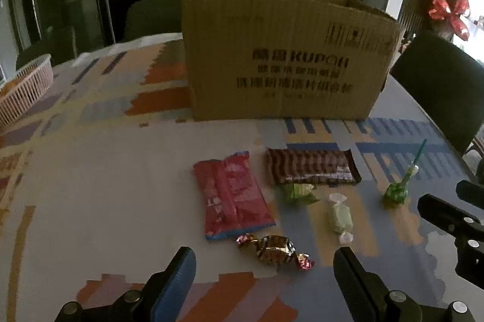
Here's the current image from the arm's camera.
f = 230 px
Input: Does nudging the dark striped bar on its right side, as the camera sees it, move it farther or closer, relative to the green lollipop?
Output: farther
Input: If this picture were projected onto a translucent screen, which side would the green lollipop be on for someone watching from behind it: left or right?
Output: left
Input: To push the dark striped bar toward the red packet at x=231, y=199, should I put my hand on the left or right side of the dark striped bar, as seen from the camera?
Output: right
